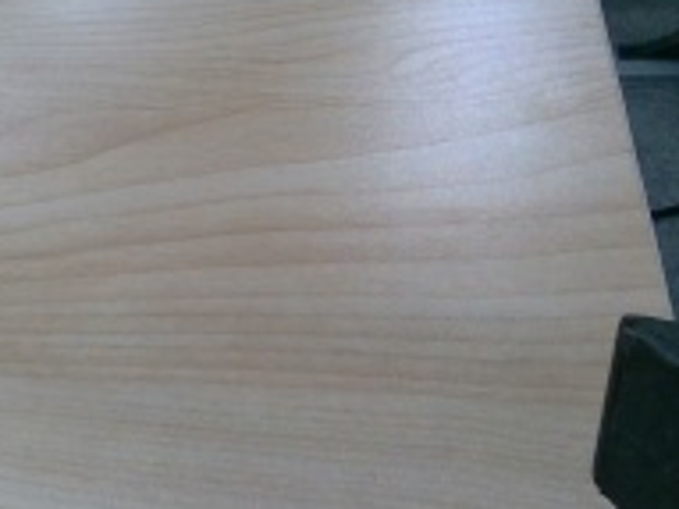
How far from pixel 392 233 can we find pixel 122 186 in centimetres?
6.6

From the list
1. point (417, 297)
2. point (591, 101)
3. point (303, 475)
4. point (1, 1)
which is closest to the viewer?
point (303, 475)

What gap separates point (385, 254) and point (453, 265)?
0.045ft

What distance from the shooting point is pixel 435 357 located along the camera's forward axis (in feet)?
0.486

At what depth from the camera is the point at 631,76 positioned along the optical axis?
138.6 centimetres

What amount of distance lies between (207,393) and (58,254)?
5.3 centimetres

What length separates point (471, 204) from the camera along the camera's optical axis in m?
0.176

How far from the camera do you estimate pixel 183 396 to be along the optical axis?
5.60 inches

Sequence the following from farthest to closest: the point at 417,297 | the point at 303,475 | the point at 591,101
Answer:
the point at 591,101 > the point at 417,297 > the point at 303,475

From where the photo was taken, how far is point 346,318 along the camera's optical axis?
0.508 feet

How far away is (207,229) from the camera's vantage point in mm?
173

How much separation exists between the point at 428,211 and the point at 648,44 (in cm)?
136.5

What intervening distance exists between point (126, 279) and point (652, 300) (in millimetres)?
104

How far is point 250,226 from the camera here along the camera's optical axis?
17.3cm

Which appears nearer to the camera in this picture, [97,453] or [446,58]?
[97,453]

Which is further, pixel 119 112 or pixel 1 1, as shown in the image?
pixel 1 1

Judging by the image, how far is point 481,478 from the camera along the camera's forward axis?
131 millimetres

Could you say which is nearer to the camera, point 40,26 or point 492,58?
point 492,58

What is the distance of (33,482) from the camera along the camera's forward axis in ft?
0.425

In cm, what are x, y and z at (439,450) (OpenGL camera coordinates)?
(1.7, -3.4, -13.5)

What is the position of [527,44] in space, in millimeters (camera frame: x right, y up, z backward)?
(48, 54, -216)

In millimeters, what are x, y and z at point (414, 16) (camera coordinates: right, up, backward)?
(20, 67, -230)
